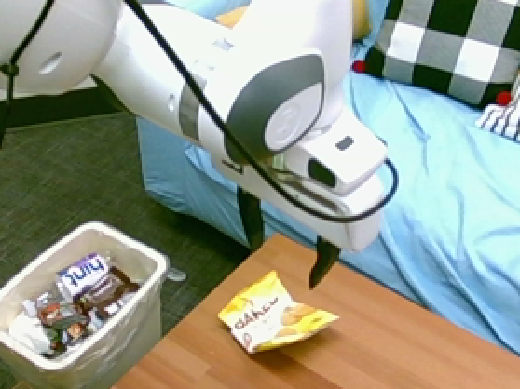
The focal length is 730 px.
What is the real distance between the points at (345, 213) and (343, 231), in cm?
2.7
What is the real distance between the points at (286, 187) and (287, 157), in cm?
6.6
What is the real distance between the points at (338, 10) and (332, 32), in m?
0.02
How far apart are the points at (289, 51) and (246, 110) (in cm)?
6.2
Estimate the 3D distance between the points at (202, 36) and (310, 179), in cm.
17.7
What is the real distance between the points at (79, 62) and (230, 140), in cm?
20.0
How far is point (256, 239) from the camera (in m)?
0.84
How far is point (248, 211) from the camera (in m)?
0.81
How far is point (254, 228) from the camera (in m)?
0.82
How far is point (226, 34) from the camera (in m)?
0.57
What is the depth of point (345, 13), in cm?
59.0
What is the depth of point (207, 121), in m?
0.56
